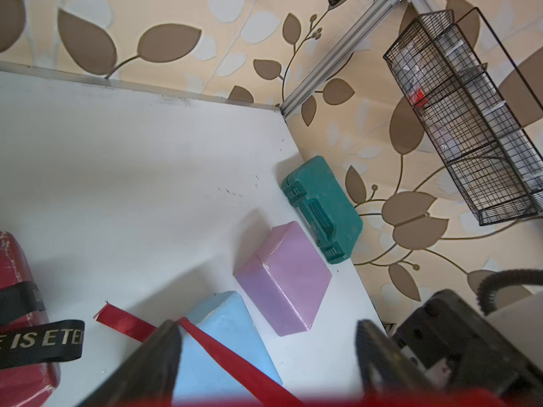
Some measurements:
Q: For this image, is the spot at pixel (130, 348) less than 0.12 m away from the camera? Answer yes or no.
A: No.
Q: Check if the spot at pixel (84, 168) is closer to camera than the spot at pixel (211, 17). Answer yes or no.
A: Yes.
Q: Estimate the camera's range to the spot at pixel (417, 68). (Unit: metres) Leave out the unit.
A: 0.430
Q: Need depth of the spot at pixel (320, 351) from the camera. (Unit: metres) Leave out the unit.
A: 0.458
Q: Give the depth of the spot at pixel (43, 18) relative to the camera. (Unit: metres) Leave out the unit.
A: 0.297
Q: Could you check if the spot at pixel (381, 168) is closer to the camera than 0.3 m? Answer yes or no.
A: No.
